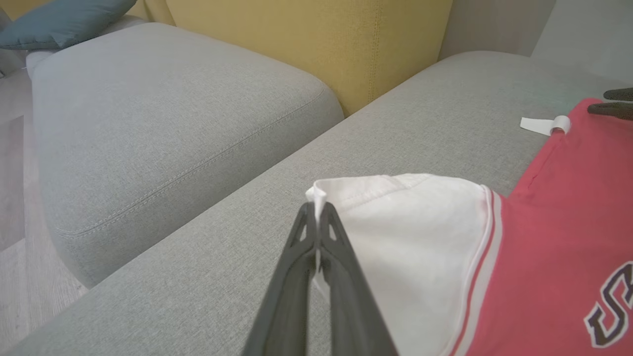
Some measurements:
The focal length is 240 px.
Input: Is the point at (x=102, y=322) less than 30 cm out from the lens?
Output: Yes.
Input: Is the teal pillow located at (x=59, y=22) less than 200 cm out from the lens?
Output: Yes.
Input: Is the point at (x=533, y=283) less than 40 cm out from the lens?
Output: Yes.
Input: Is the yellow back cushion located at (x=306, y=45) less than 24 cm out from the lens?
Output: No.
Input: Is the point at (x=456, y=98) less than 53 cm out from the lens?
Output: Yes.
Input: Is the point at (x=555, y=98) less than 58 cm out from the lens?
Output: Yes.
